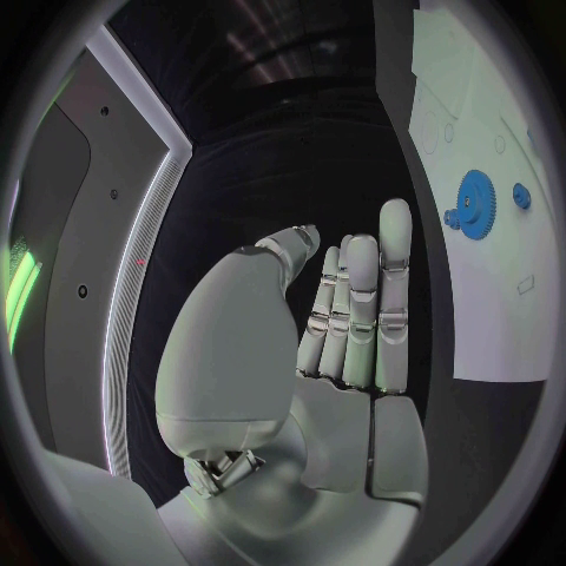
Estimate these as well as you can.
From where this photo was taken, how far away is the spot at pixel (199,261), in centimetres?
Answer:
81.8 cm.
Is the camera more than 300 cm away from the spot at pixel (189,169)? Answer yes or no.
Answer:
No.
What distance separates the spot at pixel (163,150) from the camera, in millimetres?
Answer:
1067 mm.
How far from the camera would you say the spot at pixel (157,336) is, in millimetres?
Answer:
847 mm.
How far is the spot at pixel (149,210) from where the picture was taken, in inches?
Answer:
40.2 in.
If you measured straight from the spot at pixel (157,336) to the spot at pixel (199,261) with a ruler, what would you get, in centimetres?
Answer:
54.1 cm.
